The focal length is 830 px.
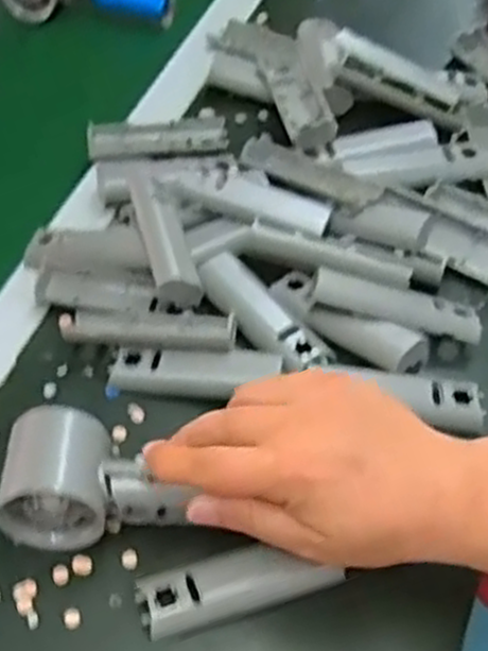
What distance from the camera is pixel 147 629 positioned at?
395mm

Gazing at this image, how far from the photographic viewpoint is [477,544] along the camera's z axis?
1.264 ft

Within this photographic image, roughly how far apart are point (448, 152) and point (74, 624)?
0.442 meters

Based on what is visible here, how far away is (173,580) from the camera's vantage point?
0.408m

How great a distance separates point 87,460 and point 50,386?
10.7cm

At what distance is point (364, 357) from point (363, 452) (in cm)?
16.3

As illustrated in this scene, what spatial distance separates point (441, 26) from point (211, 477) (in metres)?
0.641

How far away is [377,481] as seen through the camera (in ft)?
1.209

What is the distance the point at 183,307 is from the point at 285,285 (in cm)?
7.3

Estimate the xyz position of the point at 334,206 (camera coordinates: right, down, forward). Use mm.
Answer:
(59, -76, 606)

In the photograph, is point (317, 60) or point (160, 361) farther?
point (317, 60)

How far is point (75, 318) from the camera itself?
21.59 inches

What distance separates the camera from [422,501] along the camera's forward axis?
1.230 feet

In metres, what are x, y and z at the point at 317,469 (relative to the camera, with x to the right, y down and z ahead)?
(0.032, 0.064, 0.362)

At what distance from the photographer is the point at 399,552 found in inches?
15.02

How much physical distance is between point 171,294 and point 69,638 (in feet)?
0.760

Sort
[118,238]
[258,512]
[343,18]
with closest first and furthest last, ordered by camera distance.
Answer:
[258,512] → [118,238] → [343,18]

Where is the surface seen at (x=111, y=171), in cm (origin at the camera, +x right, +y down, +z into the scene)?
(-10.1, -11.1, 64.7)

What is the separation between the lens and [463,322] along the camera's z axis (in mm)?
539

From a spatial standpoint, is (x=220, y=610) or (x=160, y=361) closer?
(x=220, y=610)

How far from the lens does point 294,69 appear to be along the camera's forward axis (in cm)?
73.7

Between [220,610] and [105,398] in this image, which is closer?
[220,610]

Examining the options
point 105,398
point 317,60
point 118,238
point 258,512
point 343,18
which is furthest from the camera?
point 343,18
